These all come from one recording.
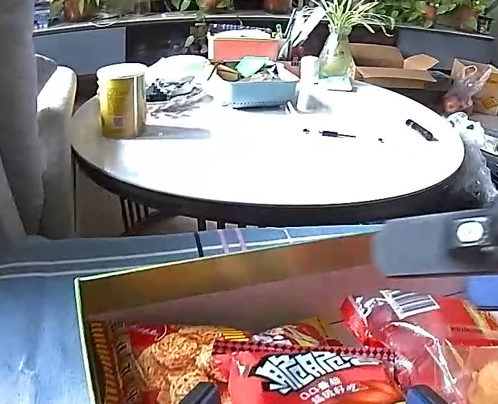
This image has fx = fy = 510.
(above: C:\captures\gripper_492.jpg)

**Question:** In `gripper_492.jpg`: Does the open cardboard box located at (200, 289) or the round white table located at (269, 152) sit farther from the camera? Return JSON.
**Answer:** {"estimate": "round white table"}

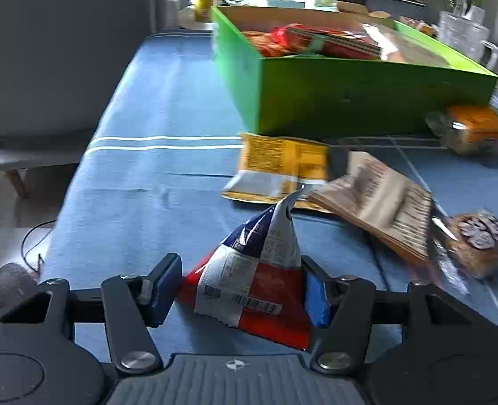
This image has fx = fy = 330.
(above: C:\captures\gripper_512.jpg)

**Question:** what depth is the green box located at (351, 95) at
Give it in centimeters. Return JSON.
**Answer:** {"estimate_cm": 25.1}

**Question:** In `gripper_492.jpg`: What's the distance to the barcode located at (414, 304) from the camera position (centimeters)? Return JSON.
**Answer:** {"estimate_cm": 25.3}

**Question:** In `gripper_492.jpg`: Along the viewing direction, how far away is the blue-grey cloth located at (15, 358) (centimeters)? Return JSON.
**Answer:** {"estimate_cm": 28.5}

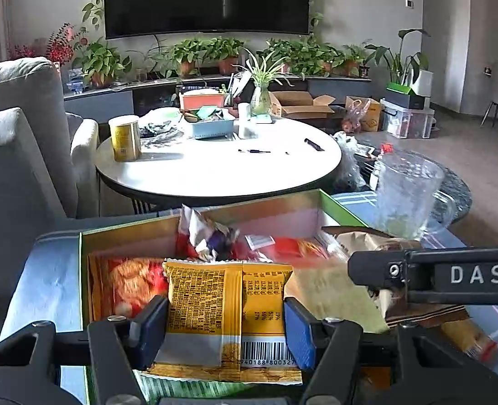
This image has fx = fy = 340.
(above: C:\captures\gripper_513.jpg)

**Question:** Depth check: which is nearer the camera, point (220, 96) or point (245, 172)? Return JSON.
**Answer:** {"estimate": "point (245, 172)"}

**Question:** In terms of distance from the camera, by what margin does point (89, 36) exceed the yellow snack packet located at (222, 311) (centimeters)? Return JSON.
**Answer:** {"estimate_cm": 187.9}

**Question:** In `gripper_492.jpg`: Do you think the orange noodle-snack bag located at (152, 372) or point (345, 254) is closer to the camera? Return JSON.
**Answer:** {"estimate": "orange noodle-snack bag located at (152, 372)"}

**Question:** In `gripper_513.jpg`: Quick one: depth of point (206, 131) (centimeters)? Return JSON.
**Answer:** {"estimate_cm": 104.1}

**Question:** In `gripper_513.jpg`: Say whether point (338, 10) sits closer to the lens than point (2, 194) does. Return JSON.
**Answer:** {"estimate": false}

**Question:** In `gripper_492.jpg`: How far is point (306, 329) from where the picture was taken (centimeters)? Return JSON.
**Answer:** {"estimate_cm": 27.6}

